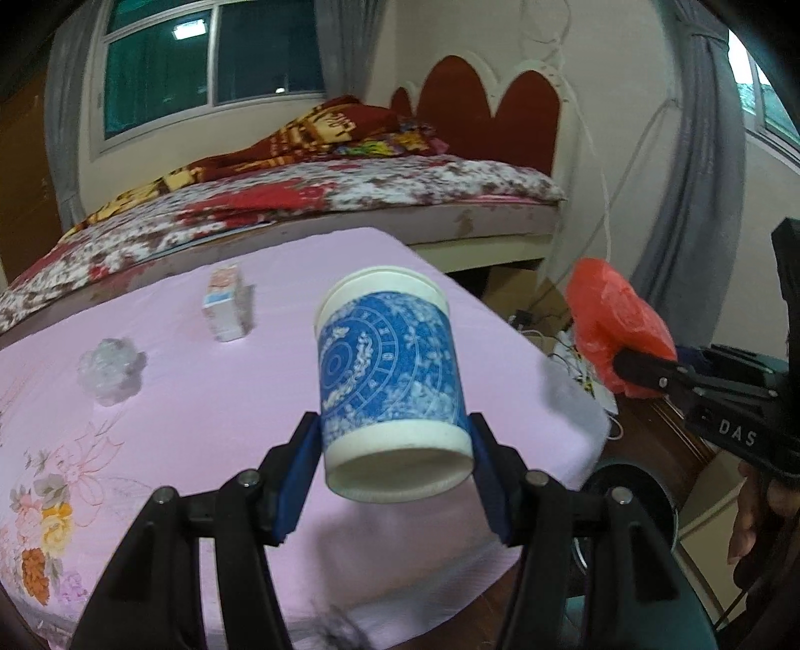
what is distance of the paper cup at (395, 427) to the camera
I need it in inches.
3 inches.
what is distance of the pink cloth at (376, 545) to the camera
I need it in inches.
6 inches.
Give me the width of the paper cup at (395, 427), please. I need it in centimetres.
5 centimetres.
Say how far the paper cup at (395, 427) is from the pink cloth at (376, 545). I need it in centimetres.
12 centimetres.
